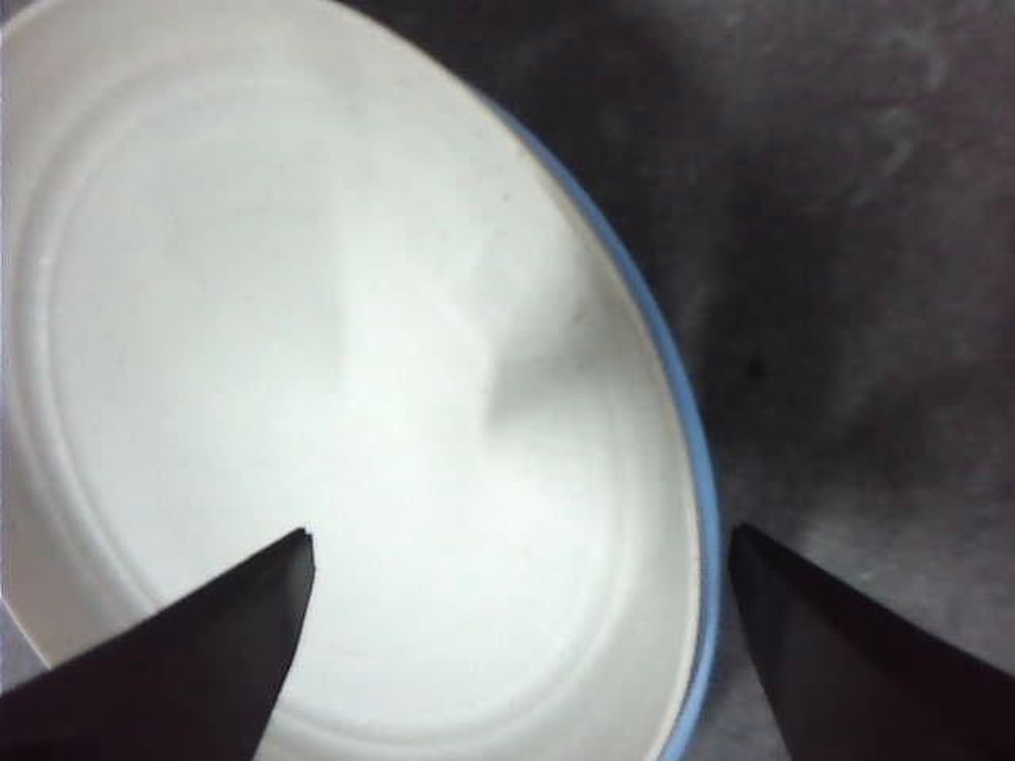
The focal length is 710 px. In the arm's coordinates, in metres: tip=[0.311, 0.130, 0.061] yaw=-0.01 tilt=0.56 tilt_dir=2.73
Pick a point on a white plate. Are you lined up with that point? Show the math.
White plate: pixel (308, 297)
Where the gripper would land: (601, 497)
Error right in the picture ~ -0.078 m
Error up in the picture ~ 0.039 m
Picture right, in the arm's axes = (cos(yaw), sin(yaw)) = (cos(-0.01), sin(-0.01)) = (1.000, -0.010)
Picture up, in the arm's axes = (-sin(yaw), cos(yaw)) = (0.010, 1.000)
Move = error right * picture right + error up * picture up = -0.078 * (1.000, -0.010) + 0.039 * (0.010, 1.000) = (-0.078, 0.040) m
New position = tip + move = (0.311, 0.130) + (-0.078, 0.040) = (0.233, 0.170) m
Distance to move = sqrt((-0.078)**2 + 0.040**2) = 0.088 m
Lined up (within 0.02 m)? 0.088 >= 0.02, so no
